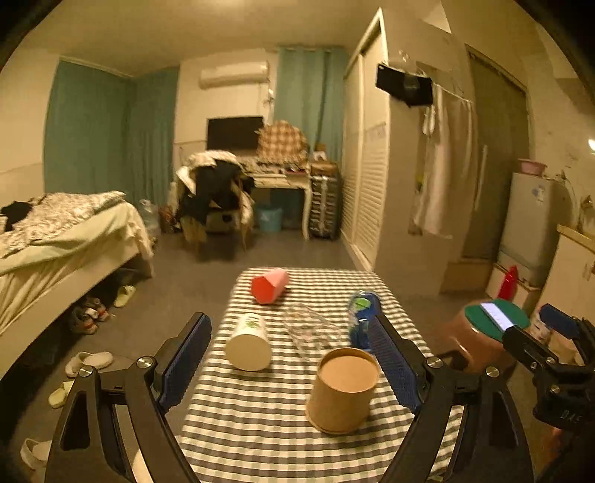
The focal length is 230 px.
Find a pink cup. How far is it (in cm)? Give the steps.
Location: (269, 285)
Opposite edges: (264, 273), (276, 299)
Size in pixels = sqrt((276 - 264)**2 + (299 - 273)**2) = 29 px
Physical size ~ 6.3 cm
Depth = focal length * physical size / size in pixels = 230 * 6.3 / 29 = 50.0 cm
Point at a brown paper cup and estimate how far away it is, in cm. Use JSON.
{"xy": [344, 394], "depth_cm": 19.5}
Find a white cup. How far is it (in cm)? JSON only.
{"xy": [248, 347], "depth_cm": 30.6}
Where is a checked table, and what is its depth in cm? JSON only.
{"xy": [260, 427], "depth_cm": 22.4}
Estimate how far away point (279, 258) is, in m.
2.038
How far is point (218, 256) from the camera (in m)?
2.022
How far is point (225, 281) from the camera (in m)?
1.617
